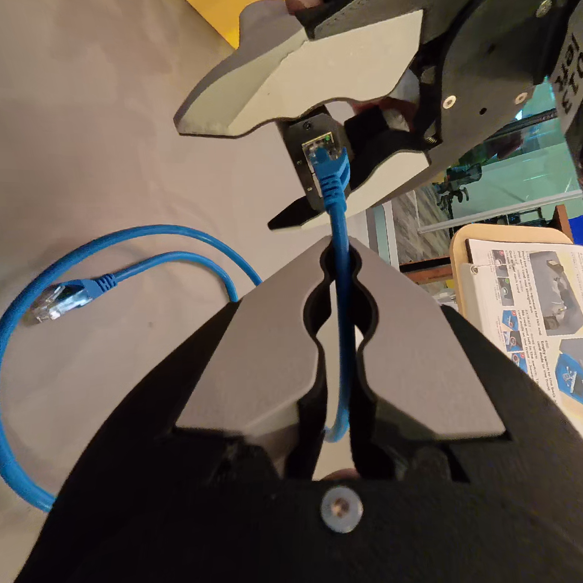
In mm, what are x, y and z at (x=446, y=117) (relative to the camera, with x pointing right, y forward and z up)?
(70, 141, 78)

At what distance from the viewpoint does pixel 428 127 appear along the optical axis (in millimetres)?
148

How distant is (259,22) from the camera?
0.415 feet

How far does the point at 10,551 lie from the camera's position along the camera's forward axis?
175mm

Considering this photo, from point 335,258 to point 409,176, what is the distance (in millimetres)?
90

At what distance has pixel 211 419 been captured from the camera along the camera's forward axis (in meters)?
0.070

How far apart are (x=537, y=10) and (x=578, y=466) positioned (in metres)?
0.151

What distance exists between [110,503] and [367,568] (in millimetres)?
40

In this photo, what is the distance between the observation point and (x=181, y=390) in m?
0.076

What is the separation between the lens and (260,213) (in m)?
0.361

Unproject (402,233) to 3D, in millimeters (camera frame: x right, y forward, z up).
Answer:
(1233, 3564, 643)

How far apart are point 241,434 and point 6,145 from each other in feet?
0.689

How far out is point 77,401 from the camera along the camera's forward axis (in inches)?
8.01

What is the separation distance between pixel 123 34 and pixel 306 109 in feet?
0.714

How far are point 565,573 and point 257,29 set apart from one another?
0.164 m

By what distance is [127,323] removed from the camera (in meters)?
0.231

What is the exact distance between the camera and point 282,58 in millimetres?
108

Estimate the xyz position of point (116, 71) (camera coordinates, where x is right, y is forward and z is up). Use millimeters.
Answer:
(-117, 250, 153)
